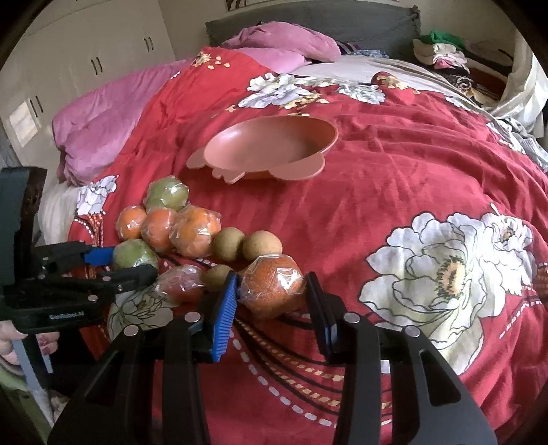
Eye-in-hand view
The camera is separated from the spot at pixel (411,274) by 10.5 centimeters.
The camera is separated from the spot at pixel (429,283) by 9.4 centimeters.
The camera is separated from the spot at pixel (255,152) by 24.2 centimeters.
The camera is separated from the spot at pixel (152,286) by 16.0 centimeters.
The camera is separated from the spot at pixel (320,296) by 9.2 centimeters.
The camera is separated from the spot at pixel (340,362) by 6.4 centimeters.
